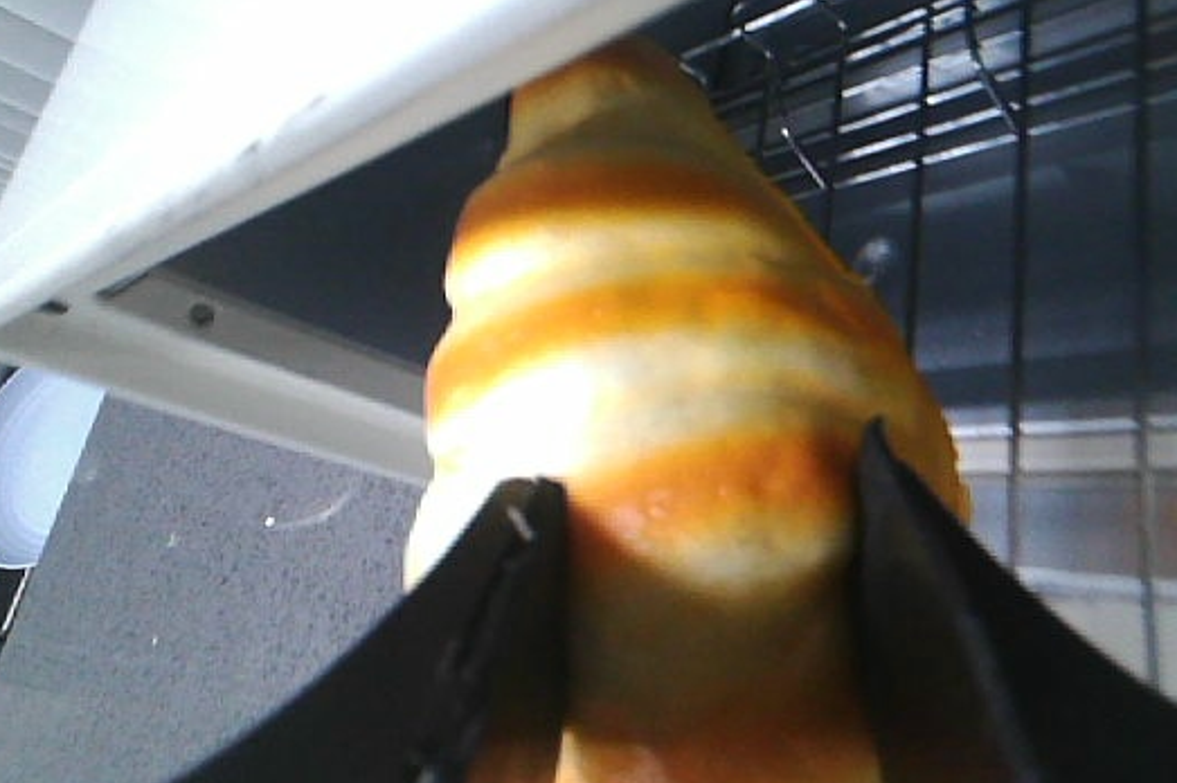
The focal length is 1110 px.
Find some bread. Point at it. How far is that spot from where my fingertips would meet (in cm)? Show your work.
Where the fingertips would meet: pixel (712, 556), depth ~ 11.7 cm
Bread: pixel (662, 347), depth ~ 10.4 cm
Ahead = object depth - fingertip depth = 10.4 - 11.7 = -1.3 cm
Right of the fingertips ~ -0.5 cm
Down from the fingertips ~ -2.3 cm
Total distance = sqrt(ahead**2 + right**2 + down**2) = sqrt((-1.3)**2 + (-0.5)**2 + (-2.3)**2) = 2.7 cm
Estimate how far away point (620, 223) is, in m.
0.114
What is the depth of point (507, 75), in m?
0.119
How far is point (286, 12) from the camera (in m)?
0.151
